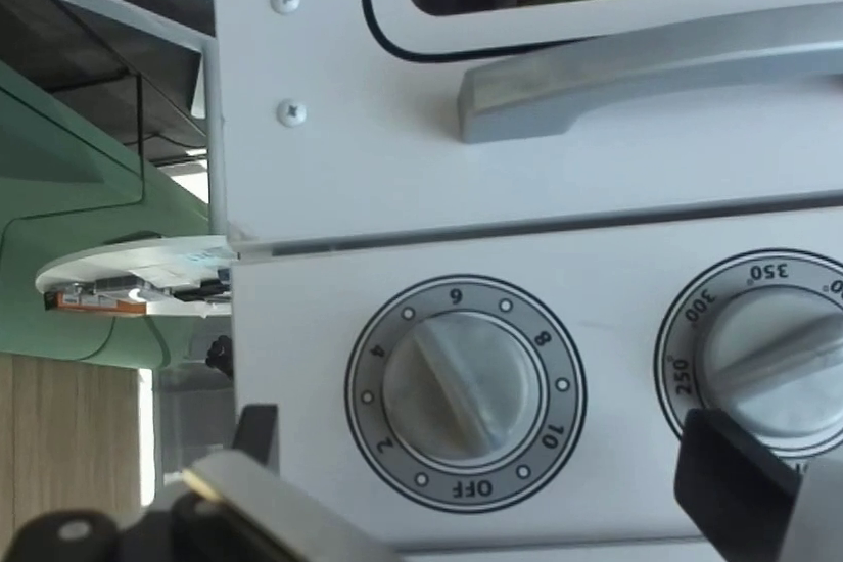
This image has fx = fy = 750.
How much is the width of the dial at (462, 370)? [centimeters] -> 5.9 cm
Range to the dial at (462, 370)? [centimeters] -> 17.9 cm
